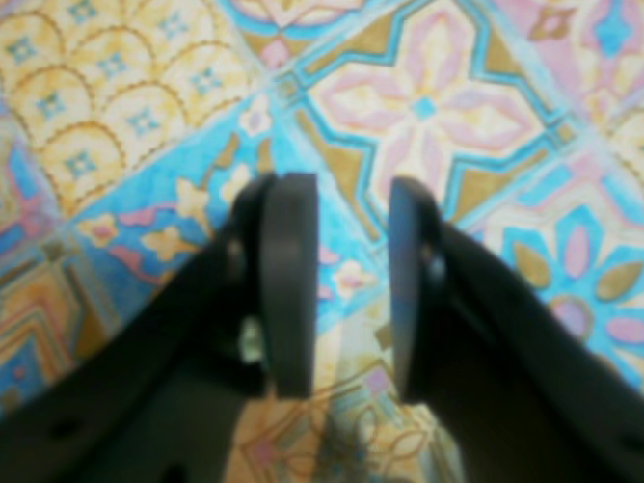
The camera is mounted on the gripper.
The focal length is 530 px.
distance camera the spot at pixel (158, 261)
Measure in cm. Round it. The spot at pixel (158, 261) sits about 19 centimeters away.
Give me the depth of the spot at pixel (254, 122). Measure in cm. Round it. 20 centimeters, roughly.
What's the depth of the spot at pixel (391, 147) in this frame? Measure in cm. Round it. Around 19 centimeters.
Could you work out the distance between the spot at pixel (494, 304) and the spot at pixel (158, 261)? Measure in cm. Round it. Approximately 14 centimeters.
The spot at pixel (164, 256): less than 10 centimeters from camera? No
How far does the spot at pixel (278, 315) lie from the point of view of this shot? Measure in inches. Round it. I'd estimate 4 inches.
